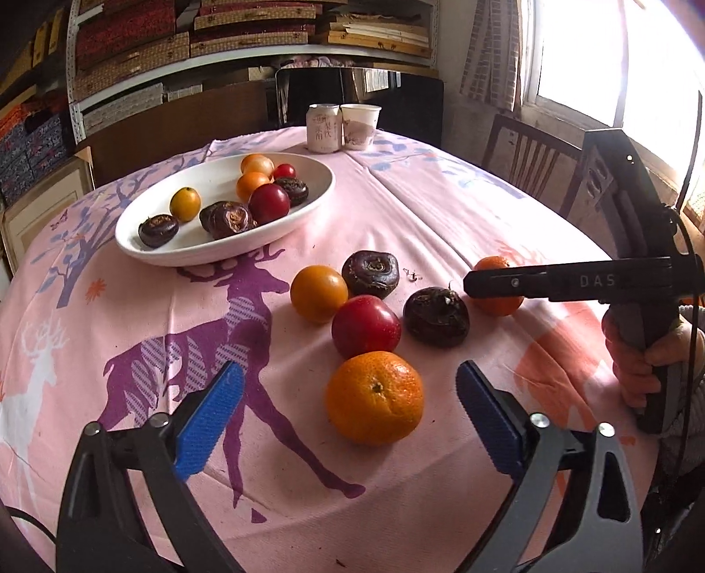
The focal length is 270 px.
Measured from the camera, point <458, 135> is 135.5 centimetres away.
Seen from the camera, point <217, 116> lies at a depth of 87.4 centimetres.
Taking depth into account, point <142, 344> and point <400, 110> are 149.9 centimetres apart.
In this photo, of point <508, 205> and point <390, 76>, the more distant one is point <390, 76>.
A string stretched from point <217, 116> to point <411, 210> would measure 106.9 centimetres.
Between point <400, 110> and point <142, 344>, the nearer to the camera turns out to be point <142, 344>.
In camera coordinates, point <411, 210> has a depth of 29.5 centimetres.
